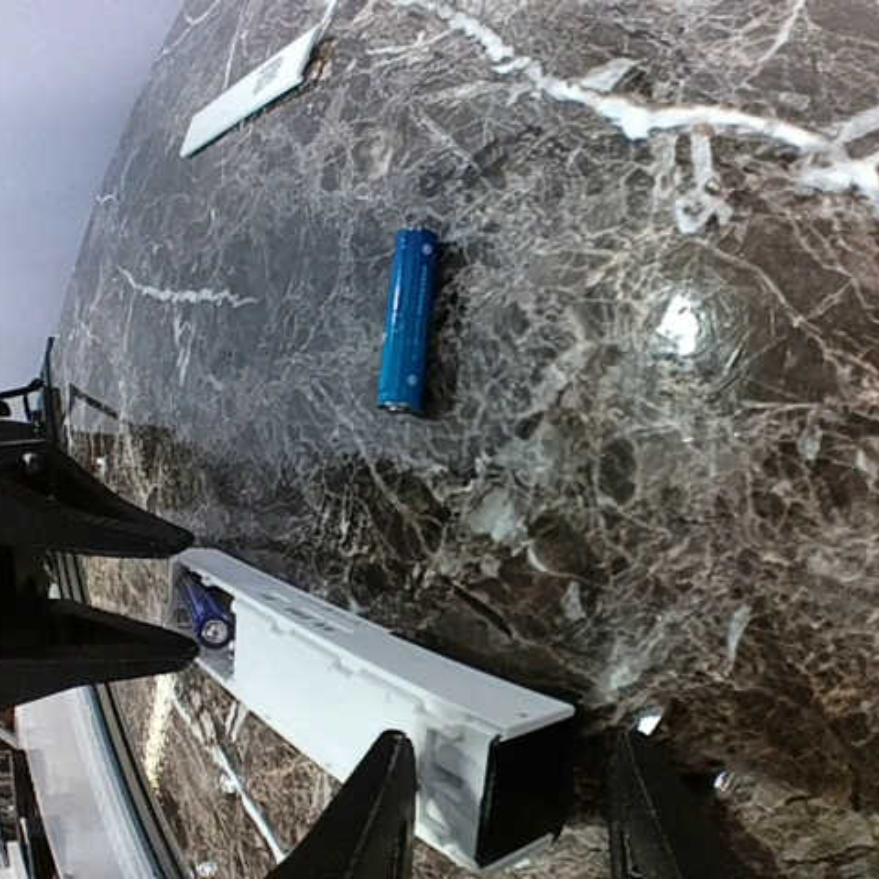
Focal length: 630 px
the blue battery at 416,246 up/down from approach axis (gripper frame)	6.8 centimeters up
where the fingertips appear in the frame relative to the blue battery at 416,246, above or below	below
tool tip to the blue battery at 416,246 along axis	8.1 centimeters
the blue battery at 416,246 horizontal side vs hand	left
